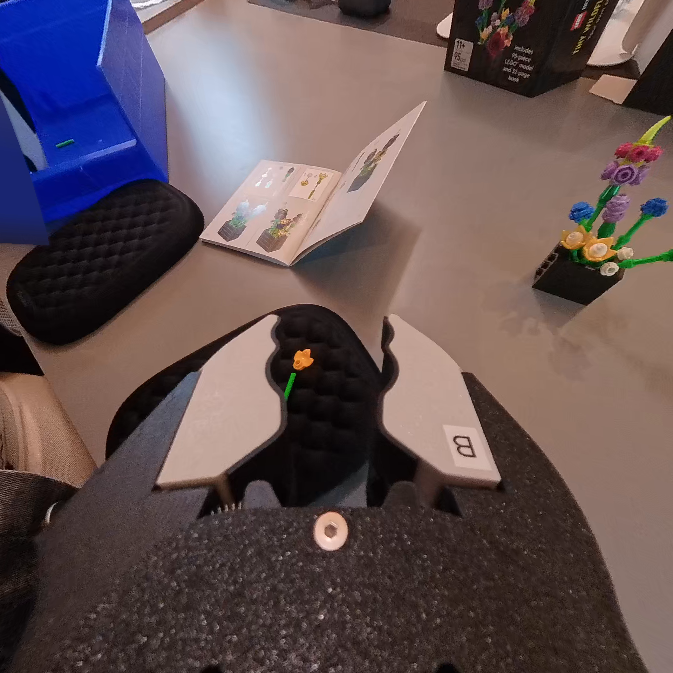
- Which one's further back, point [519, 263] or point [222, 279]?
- point [222, 279]
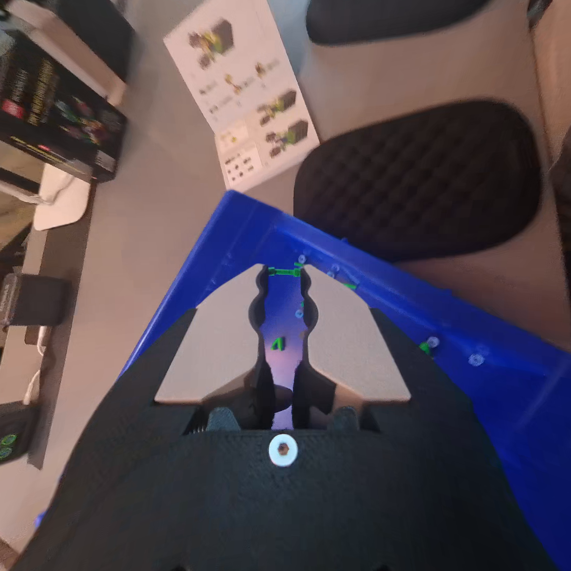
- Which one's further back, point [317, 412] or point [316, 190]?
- point [316, 190]
